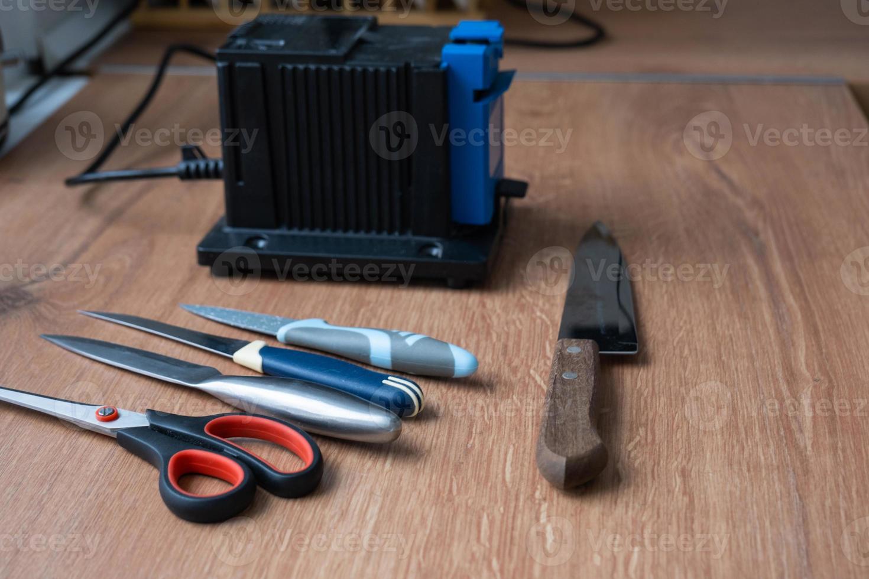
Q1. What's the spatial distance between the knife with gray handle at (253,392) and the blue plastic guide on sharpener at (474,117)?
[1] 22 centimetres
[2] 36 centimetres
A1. [1]

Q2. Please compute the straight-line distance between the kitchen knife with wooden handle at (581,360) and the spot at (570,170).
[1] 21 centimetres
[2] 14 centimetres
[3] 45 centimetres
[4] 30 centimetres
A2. [4]

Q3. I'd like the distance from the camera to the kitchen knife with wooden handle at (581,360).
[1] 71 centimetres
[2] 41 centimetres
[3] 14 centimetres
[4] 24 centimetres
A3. [1]

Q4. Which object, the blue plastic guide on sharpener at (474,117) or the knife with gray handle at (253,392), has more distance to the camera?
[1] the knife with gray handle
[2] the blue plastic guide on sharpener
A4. [2]

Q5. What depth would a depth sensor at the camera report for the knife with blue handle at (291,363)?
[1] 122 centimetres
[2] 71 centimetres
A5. [2]

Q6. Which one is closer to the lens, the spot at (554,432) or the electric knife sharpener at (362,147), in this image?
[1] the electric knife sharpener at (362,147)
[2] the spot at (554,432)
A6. [2]

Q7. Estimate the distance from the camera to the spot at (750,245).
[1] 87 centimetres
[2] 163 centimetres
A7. [1]

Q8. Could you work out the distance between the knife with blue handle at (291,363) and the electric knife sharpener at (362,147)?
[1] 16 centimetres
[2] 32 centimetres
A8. [1]

